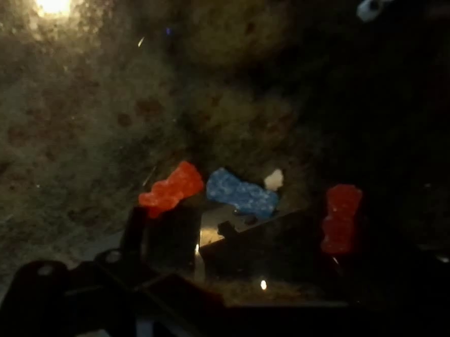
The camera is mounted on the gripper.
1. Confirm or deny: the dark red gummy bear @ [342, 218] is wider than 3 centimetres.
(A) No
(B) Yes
A
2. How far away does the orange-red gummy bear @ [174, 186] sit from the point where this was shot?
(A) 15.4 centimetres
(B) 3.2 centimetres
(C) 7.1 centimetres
A
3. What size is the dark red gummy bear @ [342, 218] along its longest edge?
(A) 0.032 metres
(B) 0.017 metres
A
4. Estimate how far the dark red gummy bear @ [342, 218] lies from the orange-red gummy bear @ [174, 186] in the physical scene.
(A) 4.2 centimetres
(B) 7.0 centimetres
B
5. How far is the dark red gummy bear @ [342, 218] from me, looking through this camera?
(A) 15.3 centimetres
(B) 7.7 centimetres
A
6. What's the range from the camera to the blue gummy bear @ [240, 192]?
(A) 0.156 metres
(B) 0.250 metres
A
